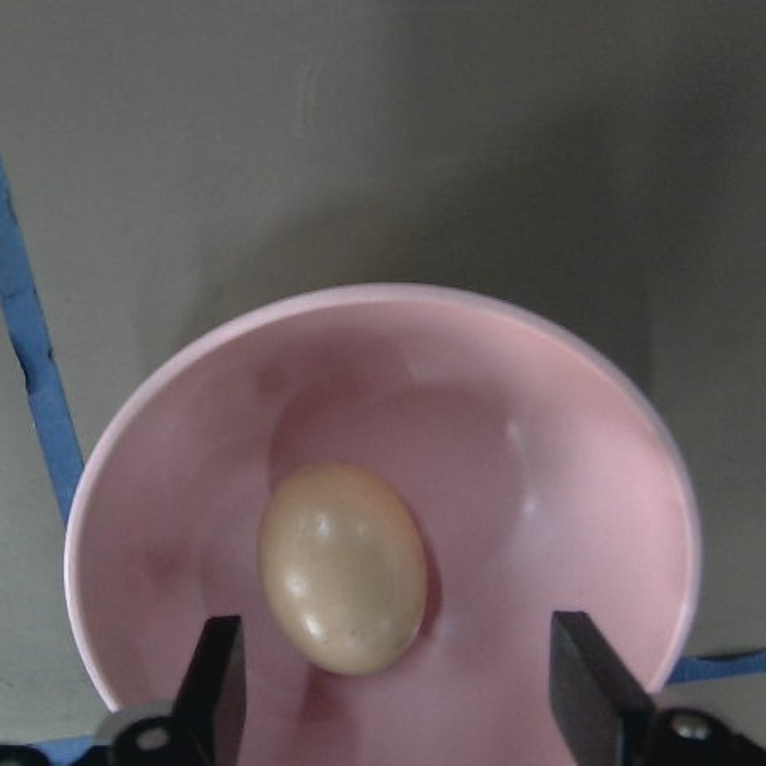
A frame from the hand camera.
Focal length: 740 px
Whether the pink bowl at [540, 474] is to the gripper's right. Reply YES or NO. YES
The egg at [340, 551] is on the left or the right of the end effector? left
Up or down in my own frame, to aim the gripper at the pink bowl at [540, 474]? up
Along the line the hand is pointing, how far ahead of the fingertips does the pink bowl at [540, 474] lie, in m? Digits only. 0.034
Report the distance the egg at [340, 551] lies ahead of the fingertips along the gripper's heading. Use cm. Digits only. 2.3
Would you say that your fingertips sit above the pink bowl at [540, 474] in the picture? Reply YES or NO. NO
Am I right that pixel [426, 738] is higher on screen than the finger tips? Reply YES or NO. NO
